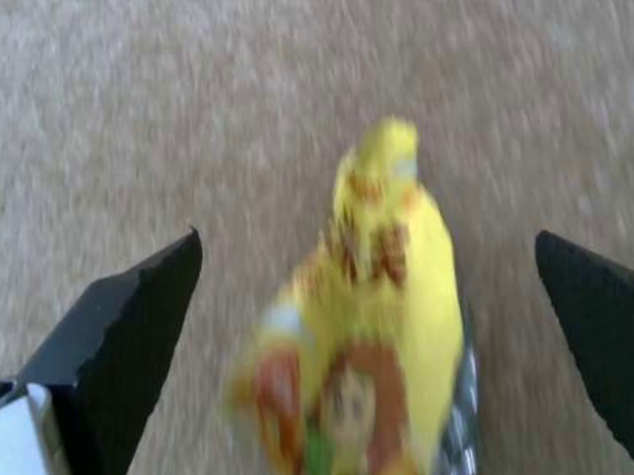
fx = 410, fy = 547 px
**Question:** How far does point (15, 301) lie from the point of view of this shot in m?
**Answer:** 0.179

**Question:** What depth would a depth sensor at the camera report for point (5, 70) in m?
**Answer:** 0.224

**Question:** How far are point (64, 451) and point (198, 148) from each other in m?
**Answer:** 0.113

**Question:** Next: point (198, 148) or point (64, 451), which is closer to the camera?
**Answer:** point (64, 451)

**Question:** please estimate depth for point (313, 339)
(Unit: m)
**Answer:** 0.127

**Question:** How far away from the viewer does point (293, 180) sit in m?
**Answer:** 0.154

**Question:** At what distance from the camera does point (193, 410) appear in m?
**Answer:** 0.141

